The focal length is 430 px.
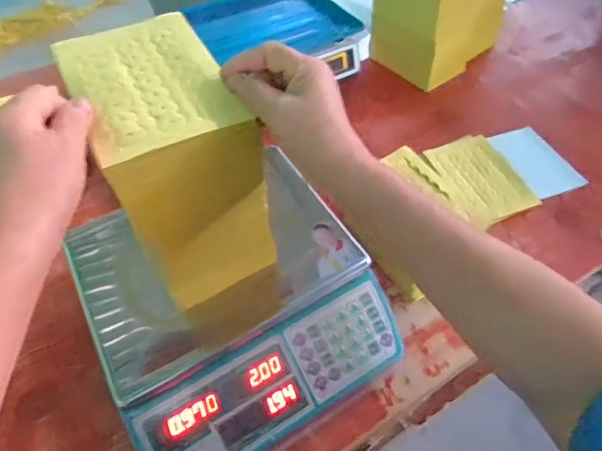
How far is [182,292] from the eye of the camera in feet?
1.605

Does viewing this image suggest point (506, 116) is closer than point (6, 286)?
No

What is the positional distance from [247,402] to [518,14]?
110.6cm

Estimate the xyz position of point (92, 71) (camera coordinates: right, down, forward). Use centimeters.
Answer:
(-17.0, -12.6, 34.5)

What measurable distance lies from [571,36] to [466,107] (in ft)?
0.884

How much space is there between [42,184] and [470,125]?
3.390ft

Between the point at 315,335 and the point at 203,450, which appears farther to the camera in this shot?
the point at 315,335

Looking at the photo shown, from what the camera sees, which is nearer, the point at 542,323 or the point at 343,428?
the point at 542,323

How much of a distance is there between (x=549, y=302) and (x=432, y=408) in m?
0.803

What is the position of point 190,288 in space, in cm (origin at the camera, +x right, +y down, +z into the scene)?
(-12.4, 7.0, 49.2)

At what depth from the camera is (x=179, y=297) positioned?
0.489m

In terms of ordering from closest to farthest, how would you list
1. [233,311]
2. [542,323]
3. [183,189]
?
[542,323]
[183,189]
[233,311]

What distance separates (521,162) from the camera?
756 millimetres

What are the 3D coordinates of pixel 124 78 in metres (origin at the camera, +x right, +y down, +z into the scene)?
(-0.144, -0.120, 0.344)

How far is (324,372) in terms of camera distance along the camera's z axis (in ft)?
1.578

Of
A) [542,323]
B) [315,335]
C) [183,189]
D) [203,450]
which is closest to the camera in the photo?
[542,323]

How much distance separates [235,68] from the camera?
33.9 cm

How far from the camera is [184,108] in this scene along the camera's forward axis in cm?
32.9

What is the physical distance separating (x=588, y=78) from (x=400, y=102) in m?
0.417

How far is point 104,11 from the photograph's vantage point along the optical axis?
2.291m

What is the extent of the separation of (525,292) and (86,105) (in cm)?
33.9

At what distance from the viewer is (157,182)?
0.329 m

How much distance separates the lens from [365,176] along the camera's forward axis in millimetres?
320
